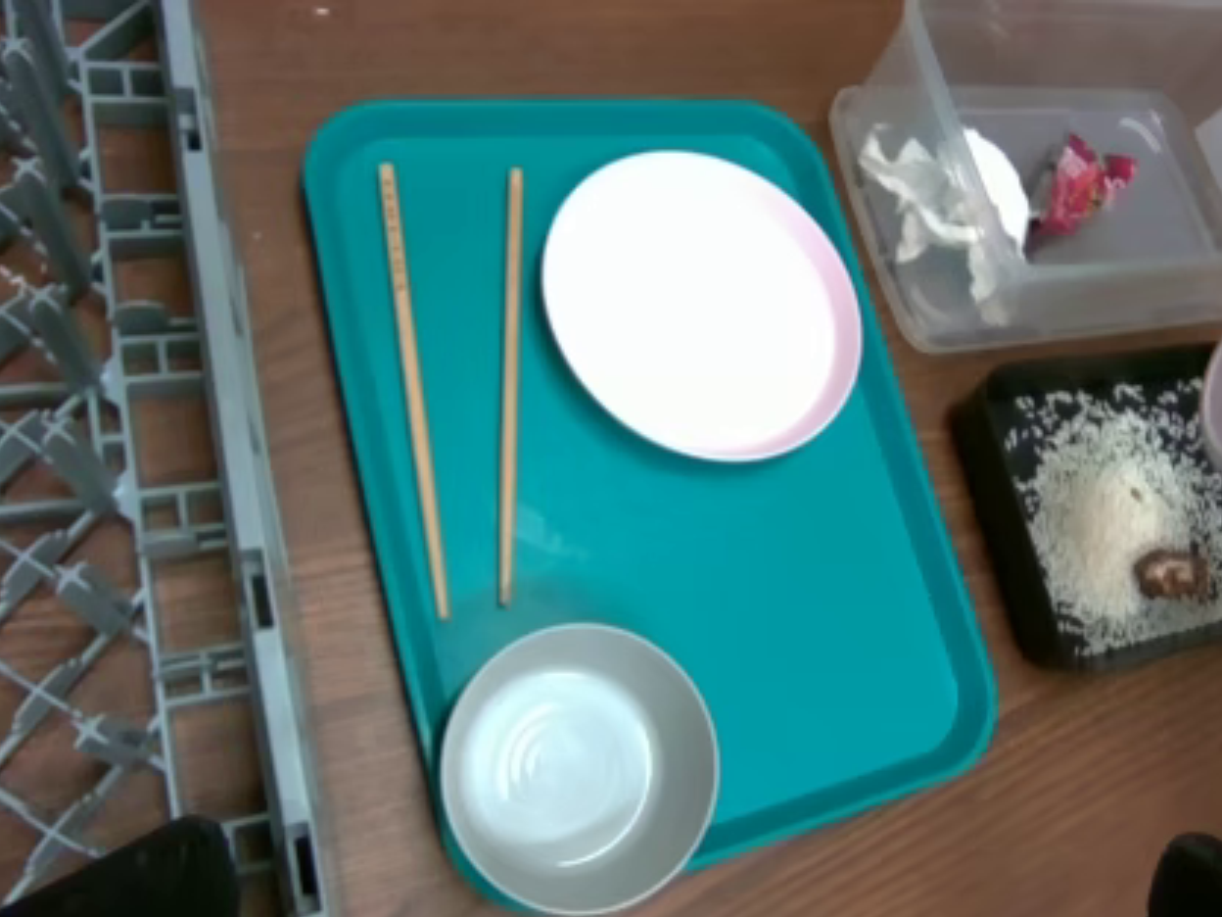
Q: How wide should I open the fingers to get around the small white dish at (697, 277)? Use meters.
A: I'd say 0.186 m.
Q: Which sits closer to the camera, the teal tray or the dish rack, in this frame?
A: Looks like the dish rack.
Q: I'd like the distance from the camera to the small white dish at (697, 277). Use meters.
A: 0.541 m or so.
